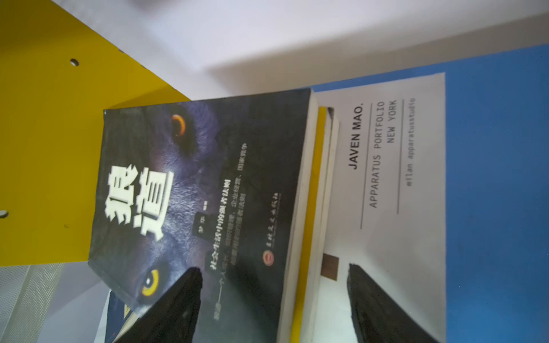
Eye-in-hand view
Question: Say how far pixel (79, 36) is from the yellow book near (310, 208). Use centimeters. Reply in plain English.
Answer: Somewhere around 24.7 centimeters.

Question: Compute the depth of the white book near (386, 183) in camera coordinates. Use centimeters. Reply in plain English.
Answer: The white book near (386, 183) sits about 11.2 centimeters away.

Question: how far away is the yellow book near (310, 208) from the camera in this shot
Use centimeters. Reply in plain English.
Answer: 9.9 centimeters.

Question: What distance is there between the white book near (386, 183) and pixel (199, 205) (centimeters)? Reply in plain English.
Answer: roughly 11.4 centimeters

